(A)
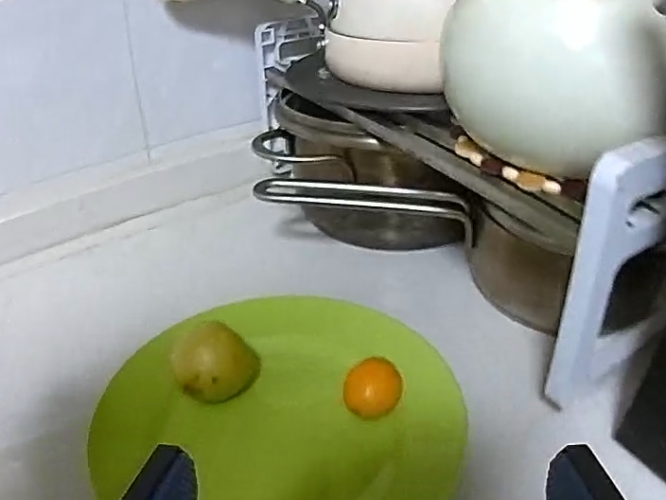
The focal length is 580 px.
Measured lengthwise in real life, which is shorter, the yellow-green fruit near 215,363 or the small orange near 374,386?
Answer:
the small orange
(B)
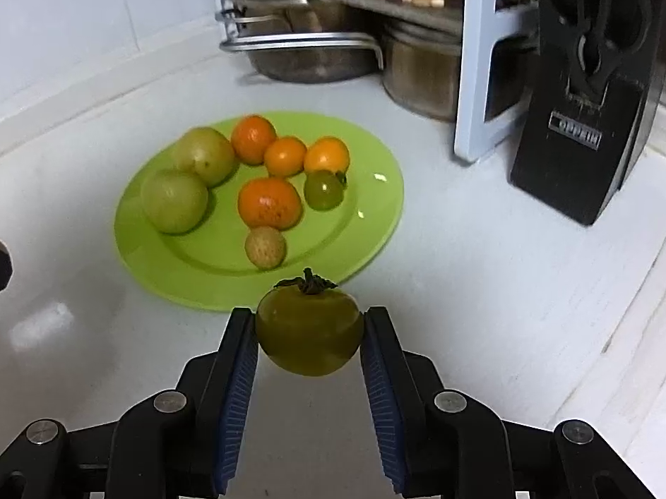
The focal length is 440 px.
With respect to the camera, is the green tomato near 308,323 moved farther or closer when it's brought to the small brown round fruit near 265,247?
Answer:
farther
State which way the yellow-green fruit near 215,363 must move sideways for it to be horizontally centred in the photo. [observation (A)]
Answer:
right
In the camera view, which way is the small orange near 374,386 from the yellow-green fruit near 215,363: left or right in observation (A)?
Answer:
right
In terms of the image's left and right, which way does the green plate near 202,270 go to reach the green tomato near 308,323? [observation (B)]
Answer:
right
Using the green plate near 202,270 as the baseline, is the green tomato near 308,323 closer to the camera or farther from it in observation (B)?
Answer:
closer
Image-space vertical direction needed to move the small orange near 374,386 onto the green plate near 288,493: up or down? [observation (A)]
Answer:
down
